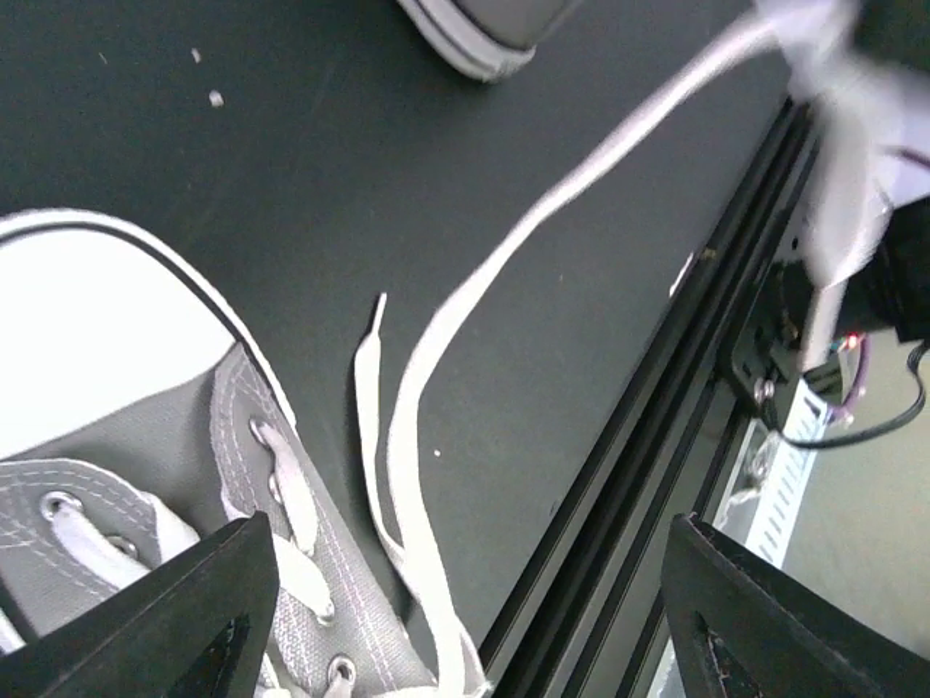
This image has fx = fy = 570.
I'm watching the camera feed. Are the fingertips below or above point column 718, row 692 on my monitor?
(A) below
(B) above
(B)
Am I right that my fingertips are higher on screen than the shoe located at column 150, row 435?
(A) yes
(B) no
(B)
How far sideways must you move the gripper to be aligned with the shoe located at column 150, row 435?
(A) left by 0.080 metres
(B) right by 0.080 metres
(A)
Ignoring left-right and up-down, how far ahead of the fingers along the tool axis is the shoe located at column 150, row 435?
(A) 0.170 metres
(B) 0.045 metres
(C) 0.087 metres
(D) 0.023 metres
(B)
